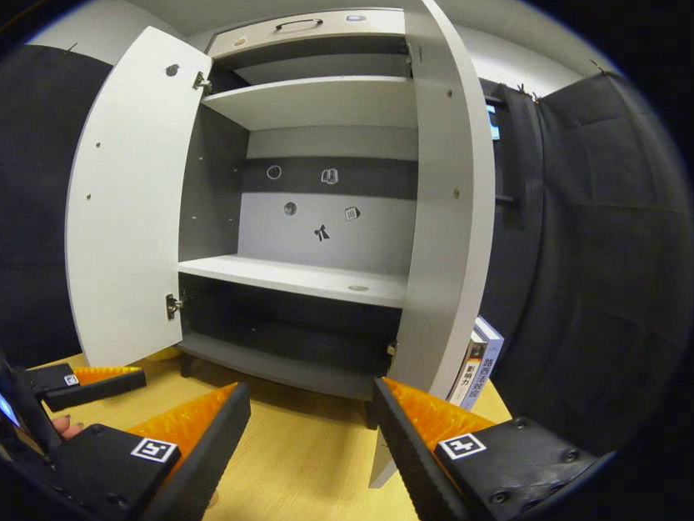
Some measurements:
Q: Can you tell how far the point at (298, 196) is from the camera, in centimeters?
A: 68cm.
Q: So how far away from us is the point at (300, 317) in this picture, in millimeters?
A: 754mm.
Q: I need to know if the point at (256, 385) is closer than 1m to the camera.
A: Yes.
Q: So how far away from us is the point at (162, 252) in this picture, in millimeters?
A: 435mm.
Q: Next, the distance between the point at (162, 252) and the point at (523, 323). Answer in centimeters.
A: 137cm.
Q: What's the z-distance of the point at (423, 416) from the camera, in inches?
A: 4in.
